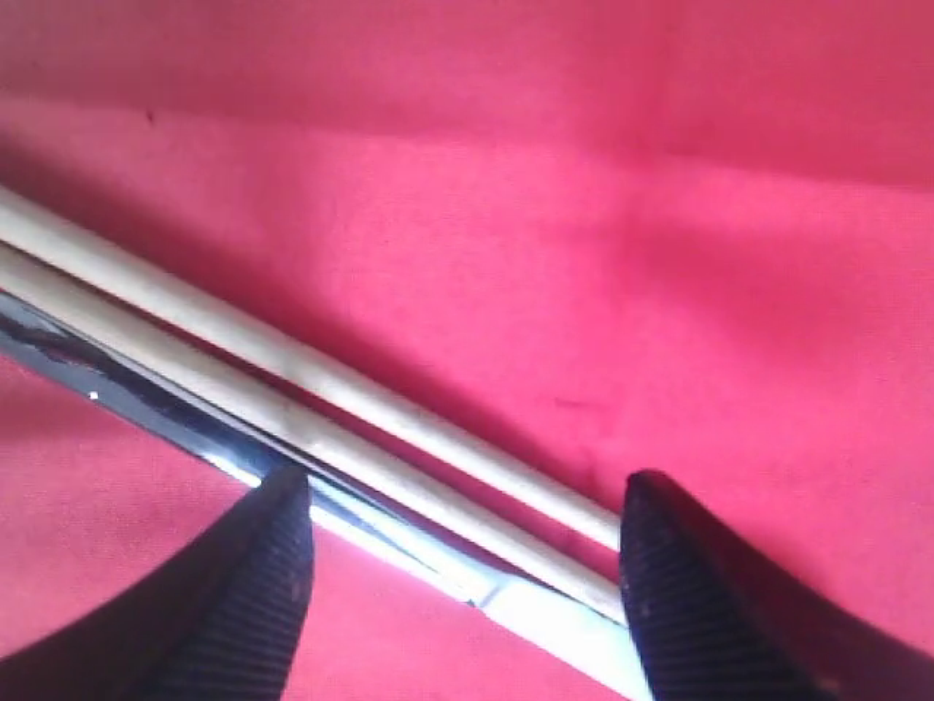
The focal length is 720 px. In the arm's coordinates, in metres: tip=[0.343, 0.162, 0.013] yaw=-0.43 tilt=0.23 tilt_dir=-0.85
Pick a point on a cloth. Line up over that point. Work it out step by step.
Cloth: pixel (620, 232)
Going straight down, the gripper lands at: (449, 452)
Gap right in the image ≈ 0.032 m
Gap up in the image ≈ 0.041 m
Image right, in the arm's axes = (cos(yaw), sin(yaw)) = (cos(-0.43), sin(-0.43)) = (0.909, -0.417)
Image up, in the arm's axes = (-sin(yaw), cos(yaw)) = (0.417, 0.909)
Move = gap right × image right + gap up × image up = 0.032 × (0.909, -0.417) + 0.041 × (0.417, 0.909) = (0.046, 0.024) m
Goal = tip + move = (0.343, 0.162) + (0.046, 0.024) = (0.389, 0.186) m
Length of the move = √(0.046² + 0.024²) = 0.052 m
Lined up before the move (within 0.02 m)? 0.052 ≥ 0.02, so no
